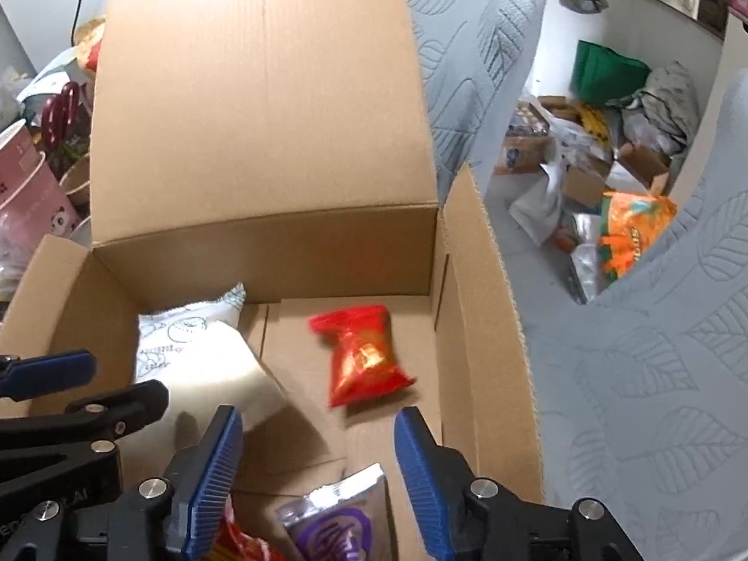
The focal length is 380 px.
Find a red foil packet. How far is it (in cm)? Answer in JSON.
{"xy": [363, 356], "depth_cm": 21.0}
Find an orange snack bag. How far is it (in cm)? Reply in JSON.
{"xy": [634, 233], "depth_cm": 81.6}
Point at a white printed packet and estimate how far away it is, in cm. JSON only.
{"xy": [185, 331], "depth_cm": 22.8}
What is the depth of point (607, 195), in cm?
84.6
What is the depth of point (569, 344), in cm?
40.6
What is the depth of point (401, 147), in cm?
18.5
